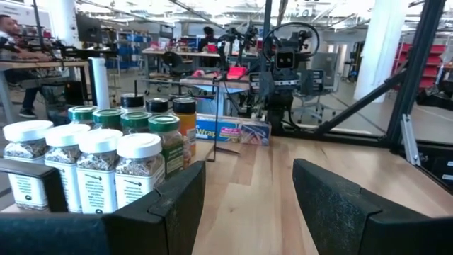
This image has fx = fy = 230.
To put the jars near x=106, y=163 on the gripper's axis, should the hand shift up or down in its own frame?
Move the gripper down.
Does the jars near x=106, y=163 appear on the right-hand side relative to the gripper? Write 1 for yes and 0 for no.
0
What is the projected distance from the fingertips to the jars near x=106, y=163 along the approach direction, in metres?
The jars near x=106, y=163: 0.119 m.
